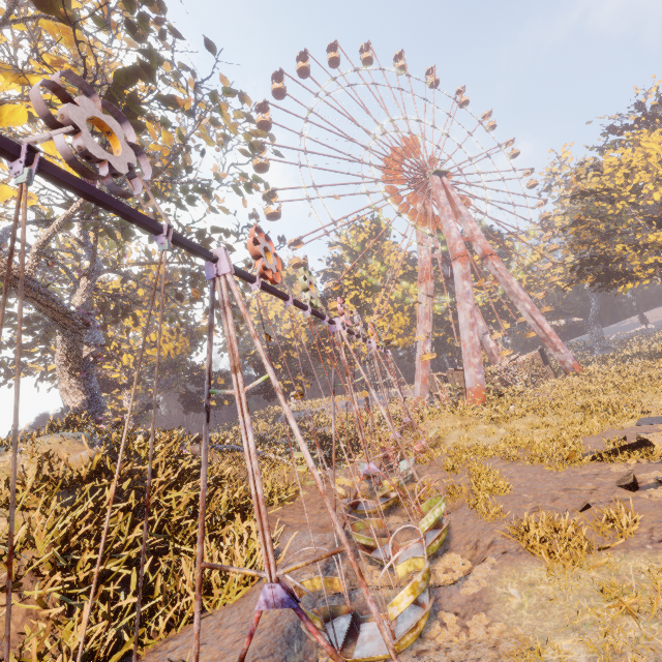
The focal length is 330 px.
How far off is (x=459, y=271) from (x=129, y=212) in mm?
35310

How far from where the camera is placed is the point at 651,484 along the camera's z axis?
26.7 feet

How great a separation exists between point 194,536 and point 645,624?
9465 millimetres

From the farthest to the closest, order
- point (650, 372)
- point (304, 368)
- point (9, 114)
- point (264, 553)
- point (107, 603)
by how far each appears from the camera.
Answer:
1. point (304, 368)
2. point (650, 372)
3. point (9, 114)
4. point (107, 603)
5. point (264, 553)

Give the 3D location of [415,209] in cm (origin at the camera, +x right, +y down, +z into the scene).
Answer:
(1050, -1514, 4122)

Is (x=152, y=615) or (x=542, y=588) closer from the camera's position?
(x=542, y=588)

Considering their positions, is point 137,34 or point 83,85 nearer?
point 83,85

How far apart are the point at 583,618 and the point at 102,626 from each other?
810 centimetres

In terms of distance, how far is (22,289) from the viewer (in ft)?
8.05

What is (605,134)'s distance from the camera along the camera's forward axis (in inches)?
1580

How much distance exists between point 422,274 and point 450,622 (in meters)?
38.6

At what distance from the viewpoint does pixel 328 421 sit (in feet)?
140

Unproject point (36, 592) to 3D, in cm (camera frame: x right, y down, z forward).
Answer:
(-542, 481, 609)

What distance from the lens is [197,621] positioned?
4215 mm

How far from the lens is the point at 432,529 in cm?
774

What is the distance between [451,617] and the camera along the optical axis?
562 centimetres

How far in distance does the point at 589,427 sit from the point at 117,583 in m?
16.9

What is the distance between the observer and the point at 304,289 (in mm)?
8555

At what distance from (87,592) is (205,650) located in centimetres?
281

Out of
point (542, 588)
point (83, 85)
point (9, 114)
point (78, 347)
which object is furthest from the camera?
point (78, 347)

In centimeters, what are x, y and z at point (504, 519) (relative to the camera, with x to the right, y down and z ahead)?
(427, 465, 816)

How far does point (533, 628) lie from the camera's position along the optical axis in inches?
199

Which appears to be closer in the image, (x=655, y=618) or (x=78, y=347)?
(x=655, y=618)
